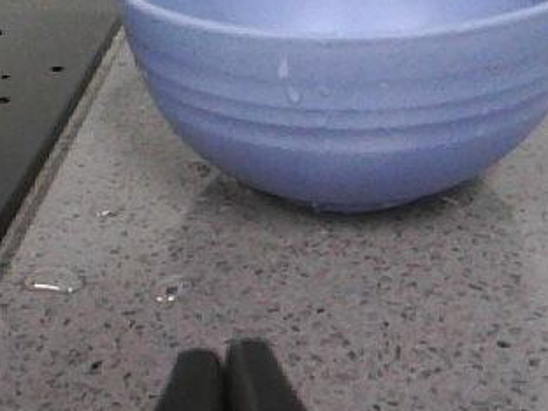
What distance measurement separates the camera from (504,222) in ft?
0.88

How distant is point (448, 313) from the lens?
0.23 metres

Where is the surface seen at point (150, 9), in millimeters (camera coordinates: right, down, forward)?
(-33, -52, 225)

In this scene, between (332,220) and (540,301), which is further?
(332,220)

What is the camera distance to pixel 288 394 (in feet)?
0.32

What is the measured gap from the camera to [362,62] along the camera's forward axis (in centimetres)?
20.4

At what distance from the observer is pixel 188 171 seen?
0.30m

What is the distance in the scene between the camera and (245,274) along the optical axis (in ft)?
0.81

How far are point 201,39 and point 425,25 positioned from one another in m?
0.14

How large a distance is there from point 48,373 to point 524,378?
4.56 inches

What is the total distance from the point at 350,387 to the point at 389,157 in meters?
0.06

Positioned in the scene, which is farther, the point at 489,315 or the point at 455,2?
the point at 455,2

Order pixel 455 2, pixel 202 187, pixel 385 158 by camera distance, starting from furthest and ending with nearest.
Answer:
pixel 455 2 > pixel 202 187 > pixel 385 158

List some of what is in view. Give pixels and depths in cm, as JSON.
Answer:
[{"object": "blue bowl", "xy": [364, 51], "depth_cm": 20.2}, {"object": "grey speckled tabletop", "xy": [503, 369], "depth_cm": 21.3}]

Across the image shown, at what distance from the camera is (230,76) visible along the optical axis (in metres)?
0.21

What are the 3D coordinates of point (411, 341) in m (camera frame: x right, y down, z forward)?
(0.035, 0.035, 0.223)

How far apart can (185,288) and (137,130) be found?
10.8cm

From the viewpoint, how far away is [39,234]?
0.27 meters
